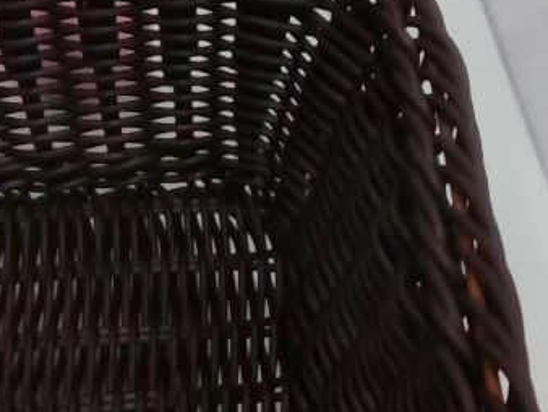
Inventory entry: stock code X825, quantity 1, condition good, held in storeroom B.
Query: distance from camera to the weave at 114,302 (millimeters)?
Result: 383 mm.
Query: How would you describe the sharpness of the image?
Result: The image is somewhat soft and blurry, with little fine detail.
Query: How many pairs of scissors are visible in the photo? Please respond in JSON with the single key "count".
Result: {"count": 0}
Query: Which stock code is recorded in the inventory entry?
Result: Stock code X825
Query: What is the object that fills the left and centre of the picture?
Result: It is a dark brown woven wicker basket.
